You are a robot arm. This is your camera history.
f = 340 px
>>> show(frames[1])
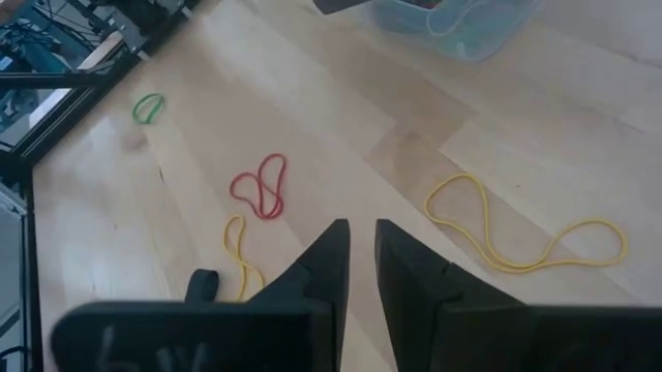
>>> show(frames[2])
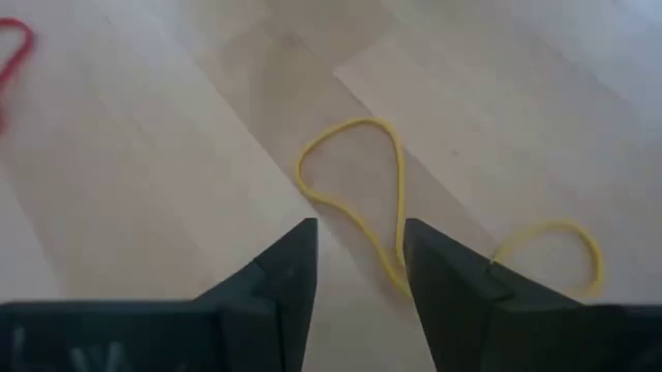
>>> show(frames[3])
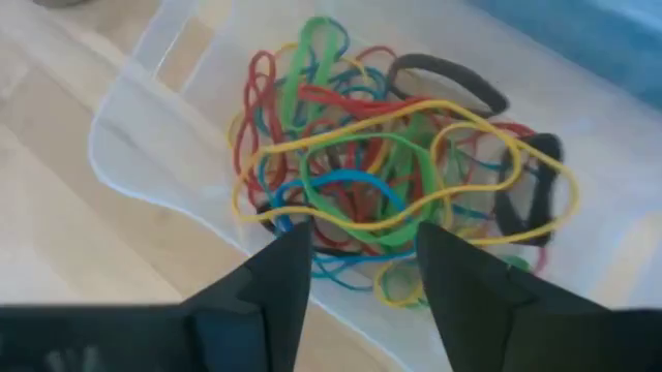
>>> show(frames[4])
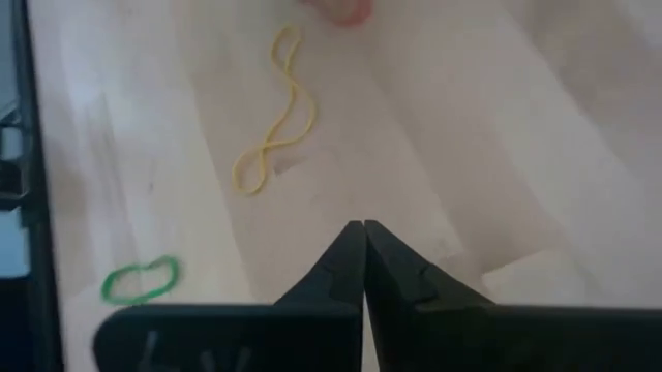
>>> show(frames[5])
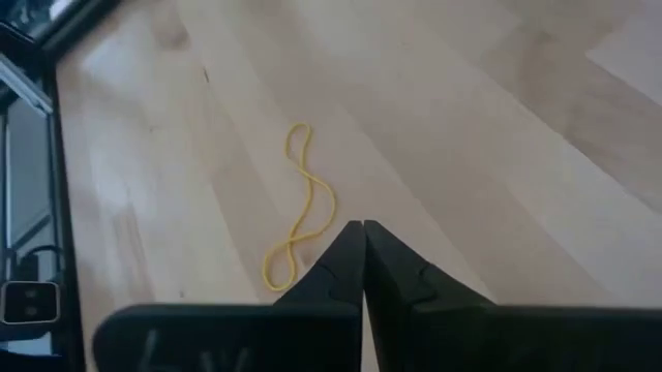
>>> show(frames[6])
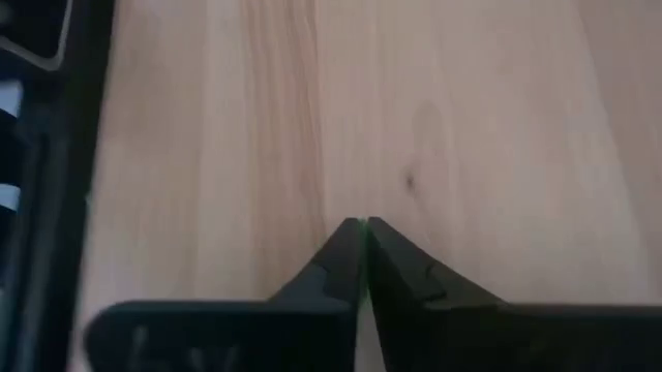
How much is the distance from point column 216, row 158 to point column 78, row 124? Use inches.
2.0
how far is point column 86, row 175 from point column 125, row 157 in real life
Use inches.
0.6
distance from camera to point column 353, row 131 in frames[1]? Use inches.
12.9
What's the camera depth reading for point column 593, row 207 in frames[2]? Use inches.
5.3
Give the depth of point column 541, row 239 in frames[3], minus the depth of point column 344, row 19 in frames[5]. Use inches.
-6.6
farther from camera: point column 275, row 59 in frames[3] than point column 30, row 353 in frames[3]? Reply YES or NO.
YES.
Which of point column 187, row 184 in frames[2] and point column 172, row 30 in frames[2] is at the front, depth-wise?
point column 187, row 184 in frames[2]
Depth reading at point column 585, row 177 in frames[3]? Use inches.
6.5
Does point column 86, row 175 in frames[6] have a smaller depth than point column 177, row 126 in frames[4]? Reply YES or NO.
YES.
